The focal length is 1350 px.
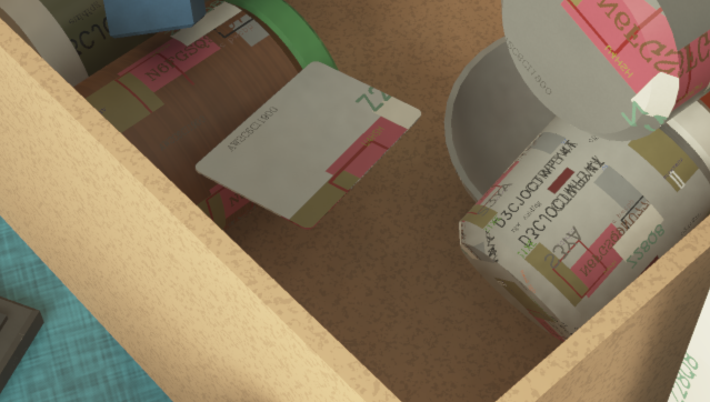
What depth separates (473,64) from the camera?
2.012 ft

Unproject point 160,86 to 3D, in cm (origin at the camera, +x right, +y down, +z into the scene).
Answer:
(-7.9, -4.7, 54.5)

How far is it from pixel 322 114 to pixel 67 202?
0.358 ft

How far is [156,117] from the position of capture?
539 millimetres

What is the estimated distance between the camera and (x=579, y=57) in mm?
454

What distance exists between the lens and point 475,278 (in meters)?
0.59

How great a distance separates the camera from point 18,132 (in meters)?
0.50

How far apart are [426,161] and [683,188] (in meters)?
0.16

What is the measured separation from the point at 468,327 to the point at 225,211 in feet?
0.38

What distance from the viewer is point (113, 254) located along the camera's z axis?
1.629ft

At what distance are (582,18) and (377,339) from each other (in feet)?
0.62

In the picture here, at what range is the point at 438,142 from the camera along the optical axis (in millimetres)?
637

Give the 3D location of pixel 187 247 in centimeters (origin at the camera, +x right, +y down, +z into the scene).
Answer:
(-5.2, 1.4, 41.9)

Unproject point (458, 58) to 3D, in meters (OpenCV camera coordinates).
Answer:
(0.051, -0.071, 0.668)

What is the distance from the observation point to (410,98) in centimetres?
65.4

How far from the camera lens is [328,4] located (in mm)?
691
